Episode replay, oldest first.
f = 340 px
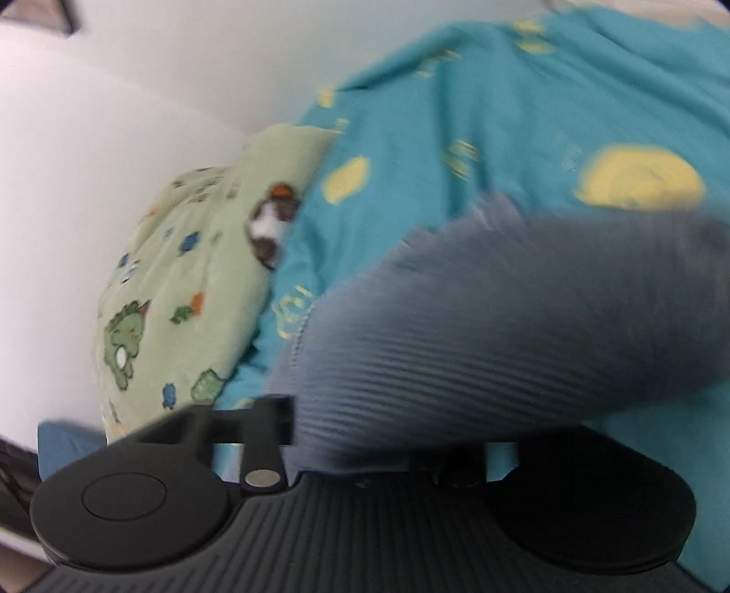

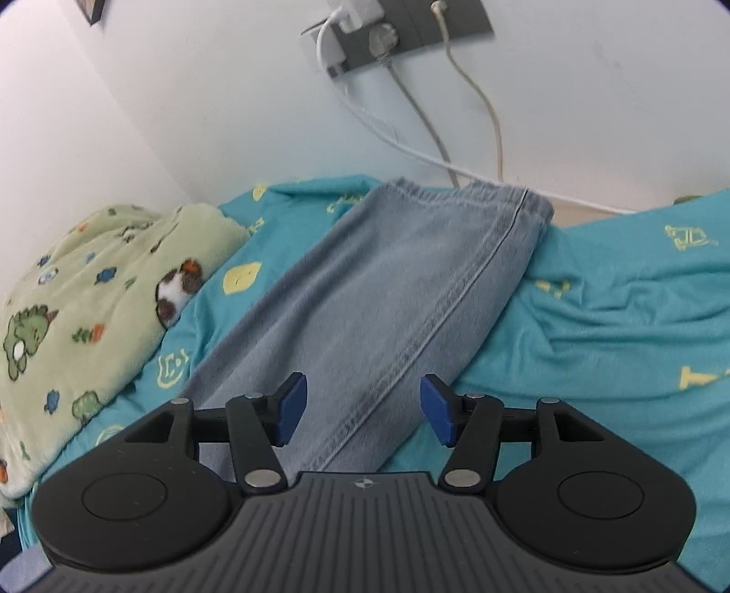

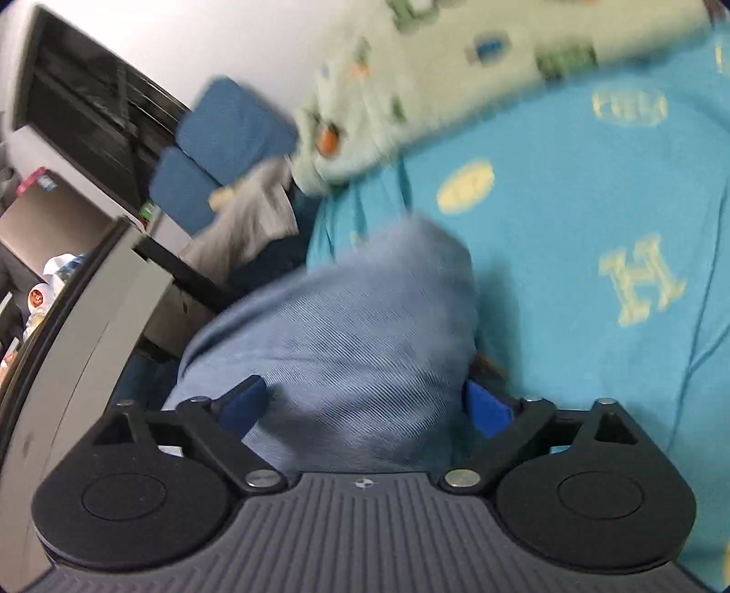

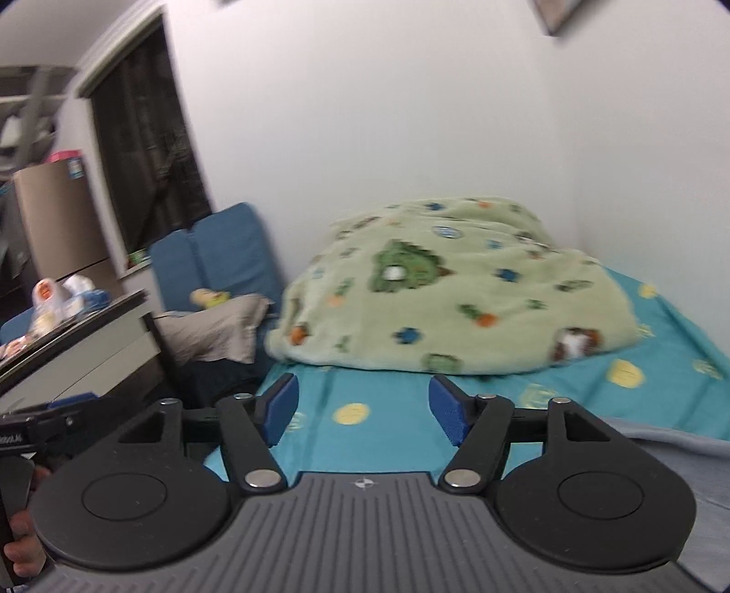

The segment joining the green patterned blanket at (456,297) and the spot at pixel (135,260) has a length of 180.6 centimetres.
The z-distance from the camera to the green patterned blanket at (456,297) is 71.3 centimetres.
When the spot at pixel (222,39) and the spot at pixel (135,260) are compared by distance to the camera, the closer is the spot at pixel (222,39).
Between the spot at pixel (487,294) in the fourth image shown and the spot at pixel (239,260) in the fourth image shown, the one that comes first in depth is the spot at pixel (487,294) in the fourth image shown.
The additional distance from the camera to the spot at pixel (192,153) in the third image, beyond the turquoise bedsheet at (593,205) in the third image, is 89.2 centimetres.
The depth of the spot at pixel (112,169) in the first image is 80.1 centimetres.
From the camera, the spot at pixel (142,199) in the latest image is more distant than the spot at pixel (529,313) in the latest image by 96.4 centimetres.
